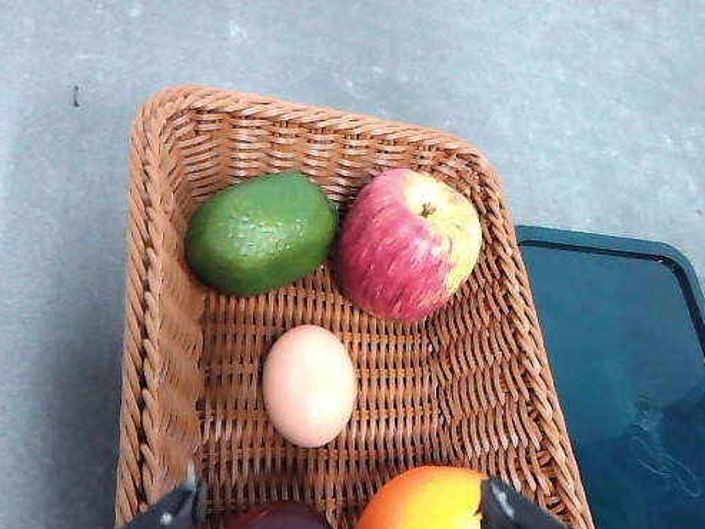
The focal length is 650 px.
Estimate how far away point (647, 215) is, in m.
0.502
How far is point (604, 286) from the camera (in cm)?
44.6
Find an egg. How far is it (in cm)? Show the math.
Position in the image: (308, 372)
Edge pixels: (309, 325), (309, 446)
Size in the image = 446 - 325 = 121 px
True size: about 5.8 cm
Distance = focal length * true size / size in the image = 650 * 5.8 / 121 = 31.2 cm
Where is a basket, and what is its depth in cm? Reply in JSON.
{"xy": [454, 385], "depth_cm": 34.9}
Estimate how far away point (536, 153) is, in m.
0.492
